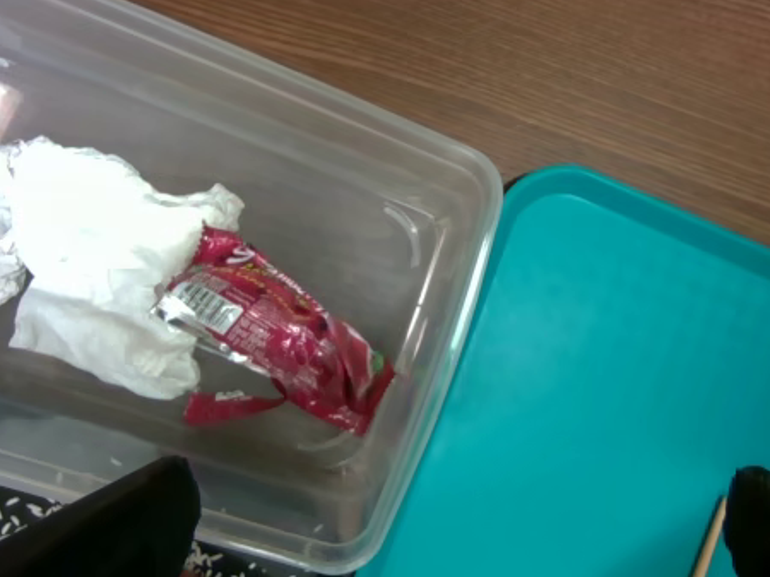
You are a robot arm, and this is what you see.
The red wrapper located at (231, 298) less wide than 3 inches?
Yes.
The red wrapper located at (231, 298): how long? (in inches)
4.7 inches.
From the camera, how far is the large teal serving tray? (in inches)
14.0 inches.
